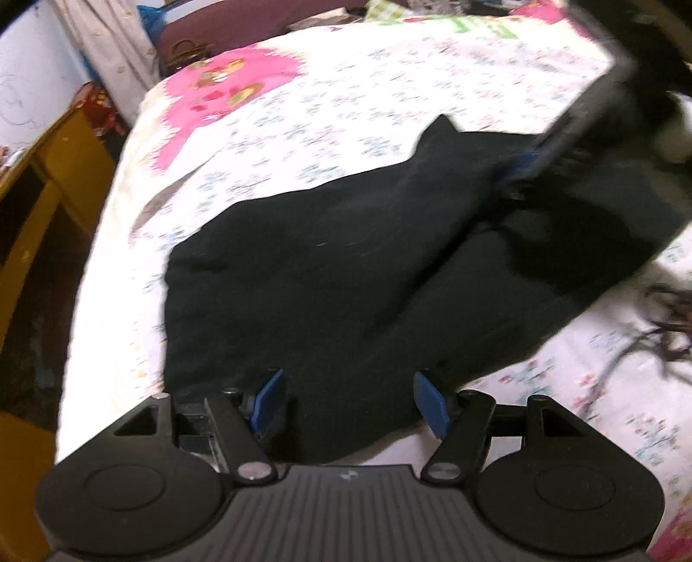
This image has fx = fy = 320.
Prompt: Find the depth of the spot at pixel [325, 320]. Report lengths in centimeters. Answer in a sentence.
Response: In camera coordinates, the spot at pixel [325, 320] has a depth of 21.1 cm.

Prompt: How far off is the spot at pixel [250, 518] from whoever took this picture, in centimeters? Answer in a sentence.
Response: The spot at pixel [250, 518] is at a depth of 4.5 cm.

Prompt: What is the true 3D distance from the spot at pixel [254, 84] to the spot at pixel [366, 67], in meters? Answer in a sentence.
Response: The distance of the spot at pixel [254, 84] from the spot at pixel [366, 67] is about 0.240 m.

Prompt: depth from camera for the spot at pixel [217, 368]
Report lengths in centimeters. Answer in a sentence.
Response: Looking through the camera, the spot at pixel [217, 368] is about 19.4 cm away.

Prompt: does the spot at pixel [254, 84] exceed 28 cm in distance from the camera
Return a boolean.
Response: True

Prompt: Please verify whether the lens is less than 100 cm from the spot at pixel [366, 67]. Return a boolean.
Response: True

